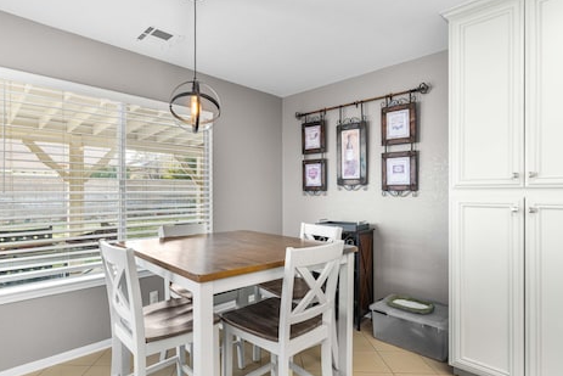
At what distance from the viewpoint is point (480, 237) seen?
7.37 ft

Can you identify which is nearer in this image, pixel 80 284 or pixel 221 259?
pixel 221 259

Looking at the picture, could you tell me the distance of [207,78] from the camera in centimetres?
335

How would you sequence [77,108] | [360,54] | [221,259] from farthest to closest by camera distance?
[360,54] → [77,108] → [221,259]

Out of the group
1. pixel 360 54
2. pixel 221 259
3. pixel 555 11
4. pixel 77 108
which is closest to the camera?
pixel 221 259

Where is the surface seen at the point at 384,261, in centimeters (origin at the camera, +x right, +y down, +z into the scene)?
(97, 70, 337)

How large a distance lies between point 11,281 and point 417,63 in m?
3.60

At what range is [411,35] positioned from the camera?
2.72m

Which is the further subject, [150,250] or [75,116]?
[75,116]

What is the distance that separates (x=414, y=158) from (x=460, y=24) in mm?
1150

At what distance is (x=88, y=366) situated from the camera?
2244 millimetres

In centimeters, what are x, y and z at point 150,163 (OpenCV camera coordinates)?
(-117, -22, 289)

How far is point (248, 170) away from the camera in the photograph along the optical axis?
3754 mm

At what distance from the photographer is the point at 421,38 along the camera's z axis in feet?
9.06

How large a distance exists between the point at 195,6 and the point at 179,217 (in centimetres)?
178

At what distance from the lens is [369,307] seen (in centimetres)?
326

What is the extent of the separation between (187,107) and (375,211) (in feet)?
6.68

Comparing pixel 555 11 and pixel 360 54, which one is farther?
pixel 360 54

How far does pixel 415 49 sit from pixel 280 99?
1.67m

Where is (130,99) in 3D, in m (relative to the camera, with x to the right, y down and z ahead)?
(-1.26, -0.74, 2.69)

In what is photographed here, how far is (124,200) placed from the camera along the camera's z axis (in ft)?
8.82

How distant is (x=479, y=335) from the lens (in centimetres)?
225

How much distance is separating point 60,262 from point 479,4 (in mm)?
3262
